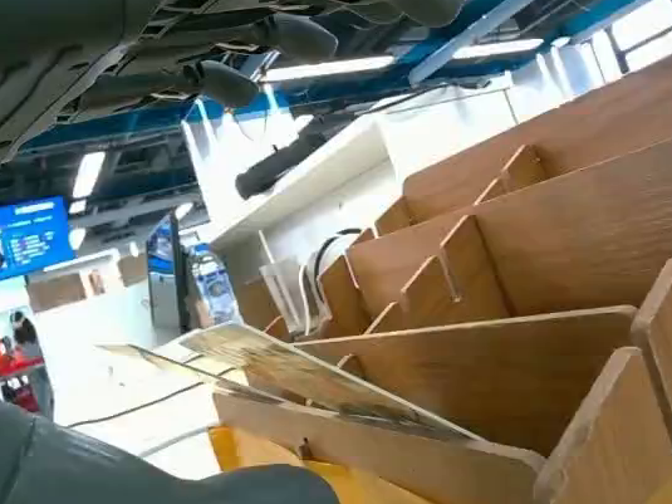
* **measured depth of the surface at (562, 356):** 4.6 inches
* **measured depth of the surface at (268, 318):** 45.5 inches
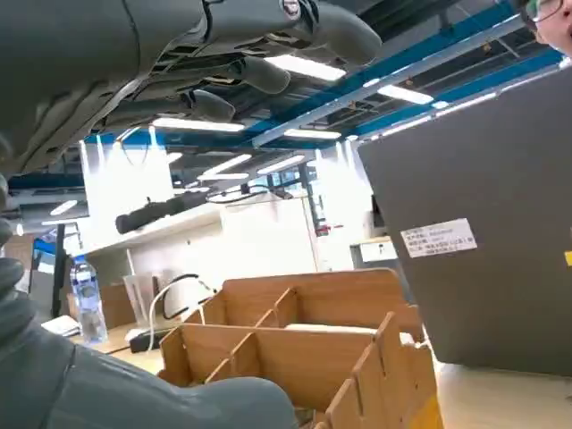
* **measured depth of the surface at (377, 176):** 14.3 inches
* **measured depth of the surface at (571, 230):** 11.0 inches
